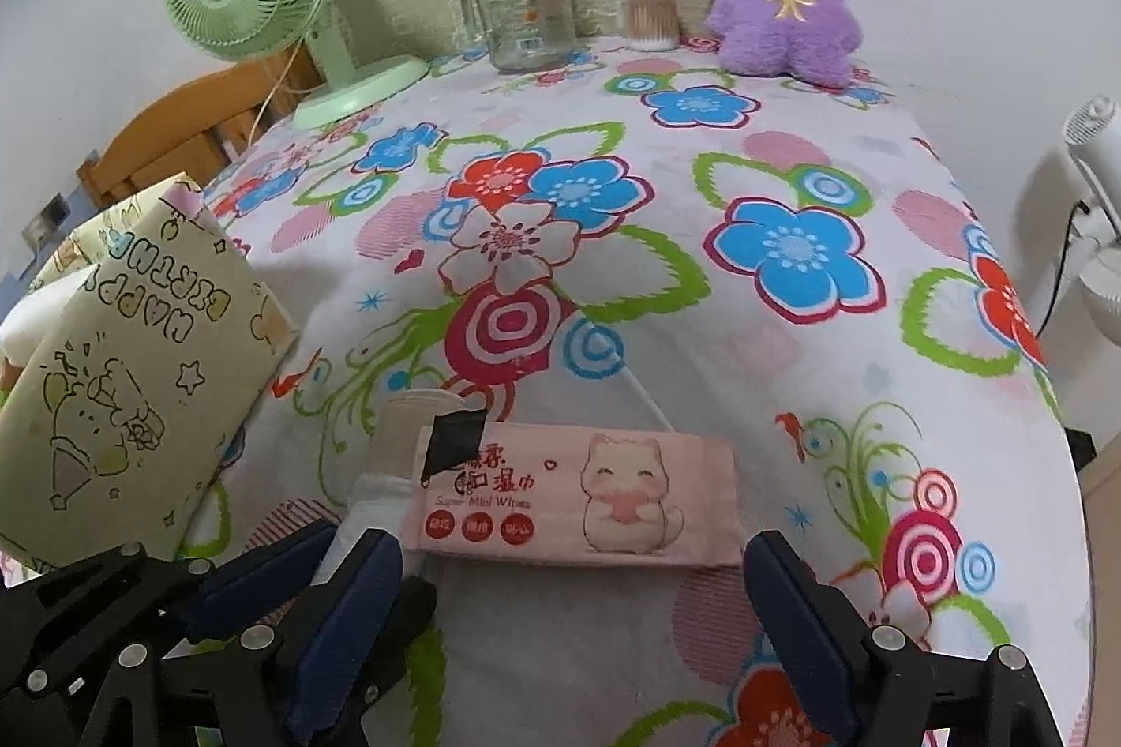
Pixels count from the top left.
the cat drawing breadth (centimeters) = 2.2
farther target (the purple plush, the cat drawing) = purple plush
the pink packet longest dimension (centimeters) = 9.0
